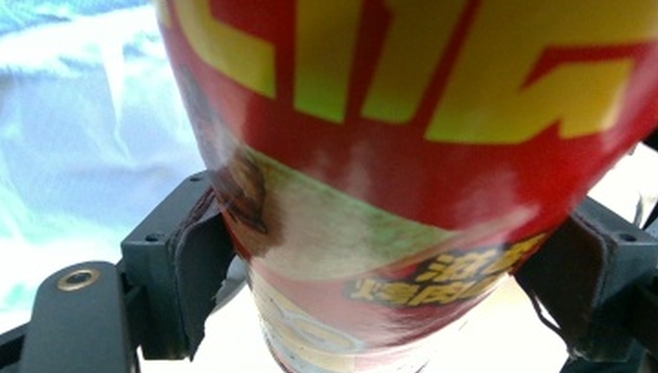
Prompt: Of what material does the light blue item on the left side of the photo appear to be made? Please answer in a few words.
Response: Shiny fabric.

Prompt: Is the can at (388,229) more than 0.028 m from where the picture was taken? Write 1 for yes and 0 for no.
Response: 1

Prompt: Need depth of the spot at (616,341) from the camera. Answer in m.
Response: 0.076 m.

Prompt: Along the viewing direction, how far away is the spot at (328,313) in m?
Response: About 0.071 m.

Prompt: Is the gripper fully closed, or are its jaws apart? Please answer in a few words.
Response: Not fully closed; jaws apart.

Prompt: How far is the spot at (150,289) from me, looking through this camera in m?
Response: Its depth is about 0.073 m.

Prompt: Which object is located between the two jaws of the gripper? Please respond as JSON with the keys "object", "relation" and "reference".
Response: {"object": "red cylindrical container with yellow lettering", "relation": "between", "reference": "two black gripper jaws"}

